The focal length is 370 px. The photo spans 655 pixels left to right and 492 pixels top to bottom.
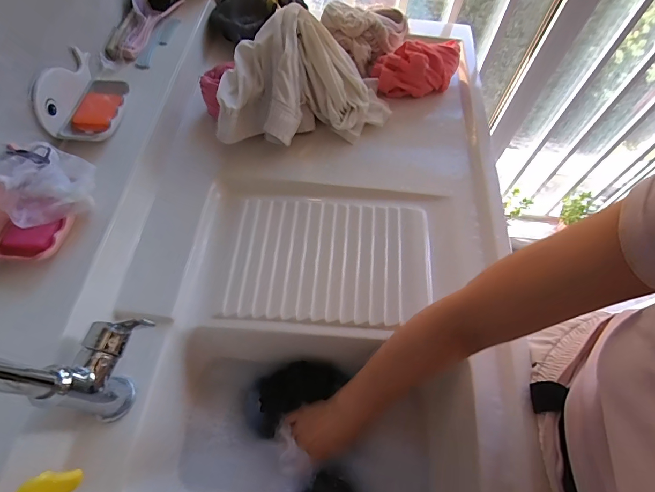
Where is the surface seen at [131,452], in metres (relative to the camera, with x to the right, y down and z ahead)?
(-0.242, 0.254, 0.456)

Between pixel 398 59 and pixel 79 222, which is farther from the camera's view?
pixel 398 59

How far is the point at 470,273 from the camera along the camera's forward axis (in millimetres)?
548

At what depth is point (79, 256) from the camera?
47.7 centimetres

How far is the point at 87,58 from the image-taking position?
59.6 centimetres

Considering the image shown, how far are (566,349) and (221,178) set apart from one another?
53.0 cm

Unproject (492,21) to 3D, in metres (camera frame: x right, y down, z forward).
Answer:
(0.413, -0.561, 0.904)

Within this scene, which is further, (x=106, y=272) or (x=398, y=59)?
(x=398, y=59)

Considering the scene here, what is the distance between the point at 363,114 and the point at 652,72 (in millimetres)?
894

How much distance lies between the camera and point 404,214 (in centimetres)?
58.7

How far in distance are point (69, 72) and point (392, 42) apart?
556 millimetres

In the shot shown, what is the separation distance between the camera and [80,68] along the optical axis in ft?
1.938

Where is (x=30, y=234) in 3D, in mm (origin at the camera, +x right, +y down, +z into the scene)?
(-364, -14, 454)

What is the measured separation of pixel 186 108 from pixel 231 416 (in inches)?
20.23

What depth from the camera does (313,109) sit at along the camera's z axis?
0.625 metres

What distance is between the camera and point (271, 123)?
22.38 inches

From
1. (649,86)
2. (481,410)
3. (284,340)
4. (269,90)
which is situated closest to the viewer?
(481,410)

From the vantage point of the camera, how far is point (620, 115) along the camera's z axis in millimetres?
1099

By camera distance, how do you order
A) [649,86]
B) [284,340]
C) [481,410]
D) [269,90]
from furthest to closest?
[649,86] > [269,90] > [284,340] > [481,410]

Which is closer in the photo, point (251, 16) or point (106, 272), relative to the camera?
point (106, 272)

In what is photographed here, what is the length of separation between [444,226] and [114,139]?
519mm

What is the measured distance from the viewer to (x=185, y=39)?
2.307ft

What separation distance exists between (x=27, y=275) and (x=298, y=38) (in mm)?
492
